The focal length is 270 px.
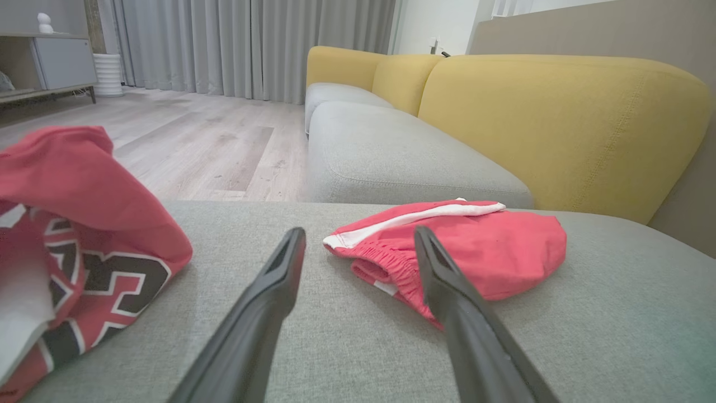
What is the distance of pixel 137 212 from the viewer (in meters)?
0.16

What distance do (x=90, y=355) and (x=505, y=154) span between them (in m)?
0.99

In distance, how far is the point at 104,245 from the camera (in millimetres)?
179

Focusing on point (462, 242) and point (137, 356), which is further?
point (462, 242)

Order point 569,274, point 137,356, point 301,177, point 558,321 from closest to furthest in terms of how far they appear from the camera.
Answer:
1. point 137,356
2. point 558,321
3. point 569,274
4. point 301,177

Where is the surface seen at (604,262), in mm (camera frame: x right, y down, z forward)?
(303, 60, 328)

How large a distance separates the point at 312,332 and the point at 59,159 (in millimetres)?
165

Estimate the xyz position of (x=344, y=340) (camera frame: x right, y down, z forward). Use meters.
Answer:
(-0.010, 0.087, 0.187)

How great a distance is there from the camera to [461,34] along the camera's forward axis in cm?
171.7

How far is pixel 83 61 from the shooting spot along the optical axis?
1901mm

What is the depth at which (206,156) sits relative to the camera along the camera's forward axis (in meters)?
1.46

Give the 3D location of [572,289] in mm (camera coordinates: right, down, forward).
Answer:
(213, 75, 266)

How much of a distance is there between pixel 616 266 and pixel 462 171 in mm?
400

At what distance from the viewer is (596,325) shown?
22.7 centimetres

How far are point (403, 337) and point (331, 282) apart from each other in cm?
7.4

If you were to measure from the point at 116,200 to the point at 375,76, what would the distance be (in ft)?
8.85

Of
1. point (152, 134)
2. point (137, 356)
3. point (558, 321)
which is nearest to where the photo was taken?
point (137, 356)

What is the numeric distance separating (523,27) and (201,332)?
5.472ft

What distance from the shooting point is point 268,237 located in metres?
0.28

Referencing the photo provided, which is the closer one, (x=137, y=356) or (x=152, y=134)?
(x=137, y=356)

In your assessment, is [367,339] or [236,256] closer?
[367,339]

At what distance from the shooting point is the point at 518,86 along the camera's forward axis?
84.6 centimetres

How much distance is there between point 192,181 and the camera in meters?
1.19
